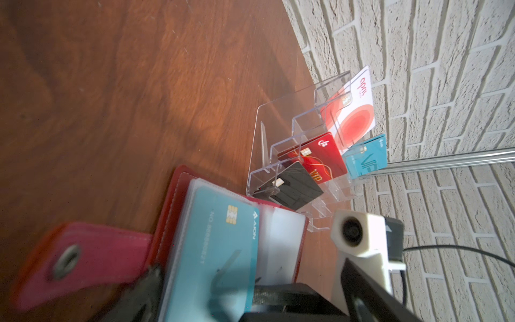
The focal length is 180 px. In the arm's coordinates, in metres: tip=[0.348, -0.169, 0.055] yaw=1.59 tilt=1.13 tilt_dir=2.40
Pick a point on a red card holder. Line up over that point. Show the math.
Red card holder: at (179, 194)
Spot straight below the gripper: (222, 266)
Gap right in the picture: about -0.016 m
Gap up in the picture: about 0.039 m
Picture right, in the arm's axes = (cos(yaw), sin(yaw)) = (cos(1.59), sin(1.59)) = (-0.019, 1.000)
Picture up, in the arm's axes = (-sin(yaw), cos(yaw)) = (-1.000, -0.019)
Move = gap right * picture right + gap up * picture up = -0.016 * (-0.019, 1.000) + 0.039 * (-1.000, -0.019) = (-0.039, -0.017) m
New position = tip + move = (0.348, -0.169) + (-0.039, -0.017) = (0.309, -0.186) m
Length of the move = sqrt((-0.039)^2 + (-0.017)^2) = 0.043 m
Lined up before the move (within 0.02 m)? 0.043 >= 0.02, so no
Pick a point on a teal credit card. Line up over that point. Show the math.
Teal credit card: at (217, 236)
Spot straight below the gripper: (222, 266)
Gap right in the picture: about -0.004 m
Gap up in the picture: about 0.016 m
Picture right, in the arm's axes = (cos(yaw), sin(yaw)) = (cos(1.59), sin(1.59)) = (-0.019, 1.000)
Picture up, in the arm's axes = (-sin(yaw), cos(yaw)) = (-1.000, -0.019)
Move = gap right * picture right + gap up * picture up = -0.004 * (-0.019, 1.000) + 0.016 * (-1.000, -0.019) = (-0.016, -0.004) m
New position = tip + move = (0.348, -0.169) + (-0.016, -0.004) = (0.332, -0.173) m
Length of the move = sqrt((-0.016)^2 + (-0.004)^2) = 0.016 m
Lined up before the move (within 0.02 m)? 0.016 < 0.02, so yes
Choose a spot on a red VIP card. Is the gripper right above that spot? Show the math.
Red VIP card: at (320, 158)
Spot straight below the gripper: (222, 266)
Gap right in the picture: about 0.107 m
Gap up in the picture: about 0.081 m
Picture right, in the arm's axes = (cos(yaw), sin(yaw)) = (cos(1.59), sin(1.59)) = (-0.019, 1.000)
Picture up, in the arm's axes = (-sin(yaw), cos(yaw)) = (-1.000, -0.019)
Move = gap right * picture right + gap up * picture up = 0.107 * (-0.019, 1.000) + 0.081 * (-1.000, -0.019) = (-0.083, 0.105) m
New position = tip + move = (0.348, -0.169) + (-0.083, 0.105) = (0.265, -0.064) m
Length of the move = sqrt((-0.083)^2 + 0.105^2) = 0.134 m
Lined up (within 0.02 m)? 0.134 >= 0.02, so no
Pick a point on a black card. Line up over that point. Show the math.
Black card: at (295, 187)
Spot straight below the gripper: (222, 266)
Gap right in the picture: about 0.099 m
Gap up in the picture: about 0.054 m
Picture right, in the arm's axes = (cos(yaw), sin(yaw)) = (cos(1.59), sin(1.59)) = (-0.019, 1.000)
Picture up, in the arm's axes = (-sin(yaw), cos(yaw)) = (-1.000, -0.019)
Move = gap right * picture right + gap up * picture up = 0.099 * (-0.019, 1.000) + 0.054 * (-1.000, -0.019) = (-0.056, 0.098) m
New position = tip + move = (0.348, -0.169) + (-0.056, 0.098) = (0.292, -0.071) m
Length of the move = sqrt((-0.056)^2 + 0.098^2) = 0.113 m
Lined up before the move (within 0.02 m)? 0.113 >= 0.02, so no
